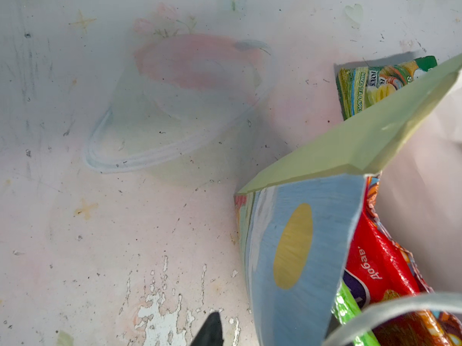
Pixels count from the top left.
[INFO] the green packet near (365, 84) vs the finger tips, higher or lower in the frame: Higher
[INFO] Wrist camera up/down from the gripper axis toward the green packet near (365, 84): Up
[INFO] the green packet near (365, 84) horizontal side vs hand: Right
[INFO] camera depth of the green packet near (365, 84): 355 mm
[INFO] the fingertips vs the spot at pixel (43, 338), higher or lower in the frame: Higher
